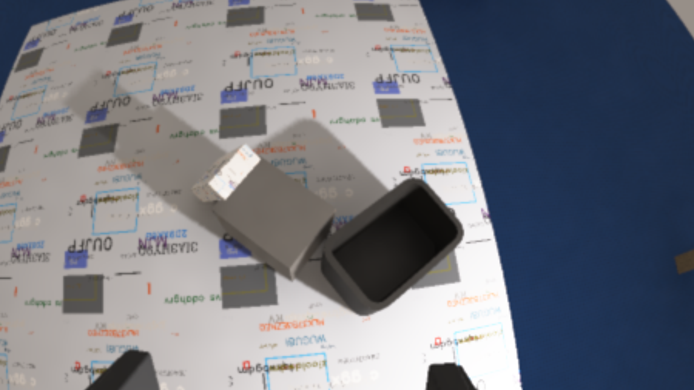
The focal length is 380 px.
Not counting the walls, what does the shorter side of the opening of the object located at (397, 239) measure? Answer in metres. 0.071 meters
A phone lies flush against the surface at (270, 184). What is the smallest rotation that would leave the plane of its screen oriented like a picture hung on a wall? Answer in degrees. 90 degrees
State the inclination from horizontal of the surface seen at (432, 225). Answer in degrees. 90 degrees
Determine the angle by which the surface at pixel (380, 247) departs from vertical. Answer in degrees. 90 degrees
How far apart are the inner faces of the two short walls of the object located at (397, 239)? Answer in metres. 0.116 meters
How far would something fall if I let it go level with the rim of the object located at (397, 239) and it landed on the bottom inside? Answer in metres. 0.069 meters
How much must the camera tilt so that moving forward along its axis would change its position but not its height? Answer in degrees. 67 degrees
